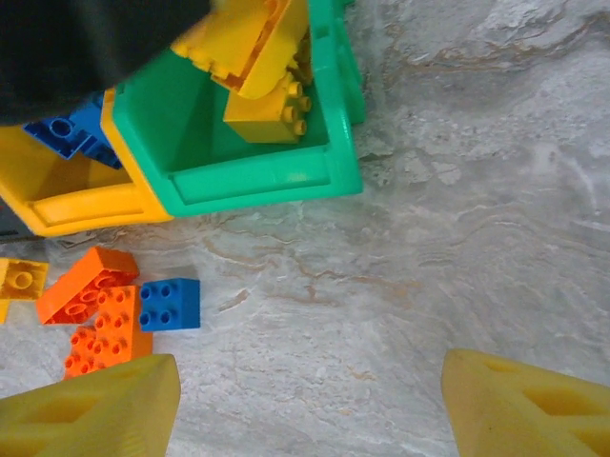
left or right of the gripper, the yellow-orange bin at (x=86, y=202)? left
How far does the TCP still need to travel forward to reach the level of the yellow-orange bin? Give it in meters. 0.159 meters
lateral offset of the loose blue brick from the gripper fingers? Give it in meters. left: 0.084 meters
